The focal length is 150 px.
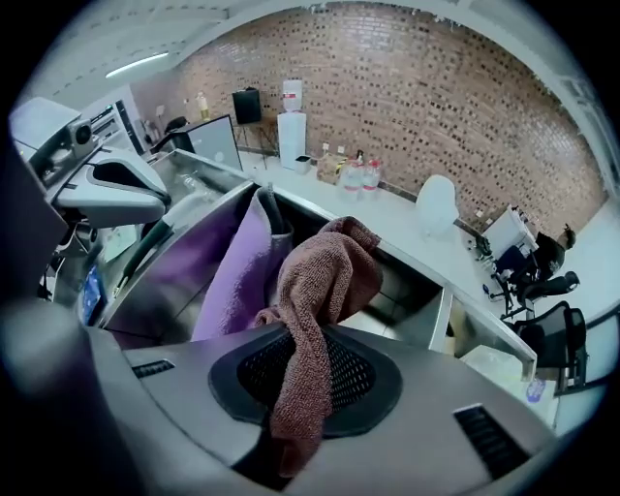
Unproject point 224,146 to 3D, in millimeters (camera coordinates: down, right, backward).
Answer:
(-971, -772, -1094)

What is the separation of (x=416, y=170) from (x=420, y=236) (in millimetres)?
1117

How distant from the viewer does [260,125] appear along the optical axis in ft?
7.675

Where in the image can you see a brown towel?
[324, 292]

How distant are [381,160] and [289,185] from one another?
1653 millimetres

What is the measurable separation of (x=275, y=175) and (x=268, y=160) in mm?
750

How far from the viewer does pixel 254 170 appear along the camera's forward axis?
2.729m

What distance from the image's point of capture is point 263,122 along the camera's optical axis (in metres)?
2.389

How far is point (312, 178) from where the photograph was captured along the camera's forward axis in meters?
2.539

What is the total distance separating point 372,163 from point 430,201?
1028mm

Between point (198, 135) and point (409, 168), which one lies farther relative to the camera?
point (409, 168)

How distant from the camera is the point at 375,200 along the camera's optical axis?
2.269 m

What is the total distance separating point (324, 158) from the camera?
89.10 inches

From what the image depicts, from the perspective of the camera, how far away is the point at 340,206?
215.2cm

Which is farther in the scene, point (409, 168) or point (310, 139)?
point (310, 139)

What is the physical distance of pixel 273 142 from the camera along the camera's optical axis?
2.776 metres

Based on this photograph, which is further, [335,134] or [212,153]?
[335,134]

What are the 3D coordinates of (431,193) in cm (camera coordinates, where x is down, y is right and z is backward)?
(-84.5, 184.8, -169.8)
